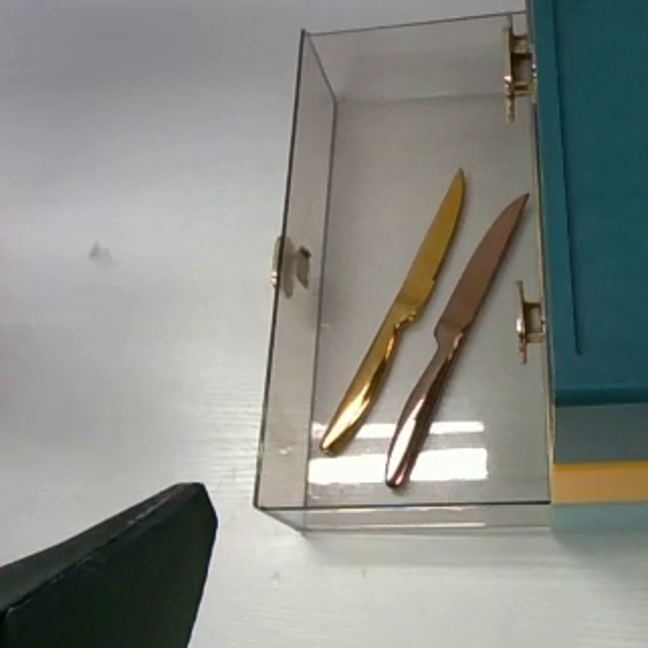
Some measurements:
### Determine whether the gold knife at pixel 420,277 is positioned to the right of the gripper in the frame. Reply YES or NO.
NO

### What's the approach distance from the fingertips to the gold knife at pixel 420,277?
31.8cm

